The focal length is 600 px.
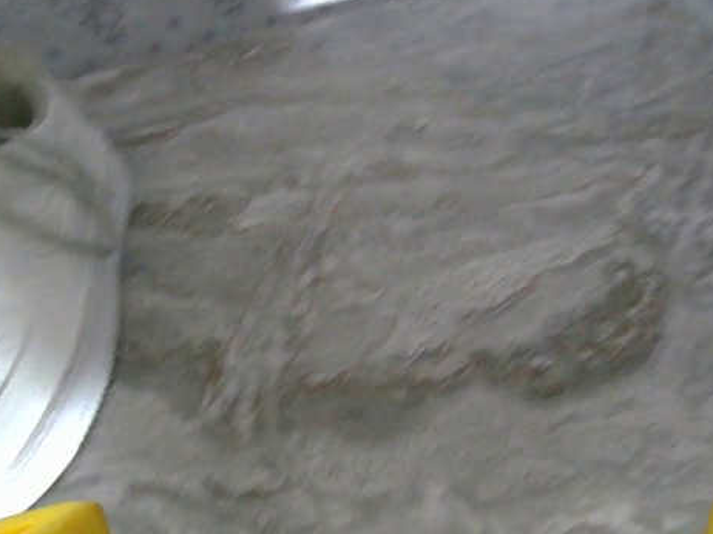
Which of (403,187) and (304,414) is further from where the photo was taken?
(403,187)

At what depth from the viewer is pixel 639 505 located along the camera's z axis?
25.3 centimetres

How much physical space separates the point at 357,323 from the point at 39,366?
17.0cm

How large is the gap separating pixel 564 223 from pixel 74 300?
29.1 cm

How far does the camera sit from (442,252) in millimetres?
367

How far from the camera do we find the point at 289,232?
40.4 cm

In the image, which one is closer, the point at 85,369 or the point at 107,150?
the point at 85,369

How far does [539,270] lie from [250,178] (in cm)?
21.9

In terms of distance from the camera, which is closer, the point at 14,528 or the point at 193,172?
the point at 14,528

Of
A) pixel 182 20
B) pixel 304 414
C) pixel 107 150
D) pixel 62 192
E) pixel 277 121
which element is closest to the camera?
pixel 304 414

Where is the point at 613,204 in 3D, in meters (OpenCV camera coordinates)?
(0.159, -0.039, 0.363)

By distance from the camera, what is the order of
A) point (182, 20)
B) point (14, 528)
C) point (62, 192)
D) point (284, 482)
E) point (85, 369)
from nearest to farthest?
point (14, 528) < point (284, 482) < point (85, 369) < point (62, 192) < point (182, 20)

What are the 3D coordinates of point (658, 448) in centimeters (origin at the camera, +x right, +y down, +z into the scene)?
(14.1, 8.5, 26.7)

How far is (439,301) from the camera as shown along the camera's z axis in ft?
1.132

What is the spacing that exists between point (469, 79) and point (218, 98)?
20.9 cm

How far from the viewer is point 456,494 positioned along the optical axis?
27.4cm

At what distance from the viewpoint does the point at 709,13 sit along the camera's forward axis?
0.484 metres

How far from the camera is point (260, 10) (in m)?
0.585

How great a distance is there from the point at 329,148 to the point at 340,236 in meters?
0.089

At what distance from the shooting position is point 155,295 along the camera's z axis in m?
0.393

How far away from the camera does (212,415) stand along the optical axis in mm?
329

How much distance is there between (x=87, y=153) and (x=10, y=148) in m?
0.053

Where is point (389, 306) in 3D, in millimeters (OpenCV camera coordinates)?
(20, 23, 350)
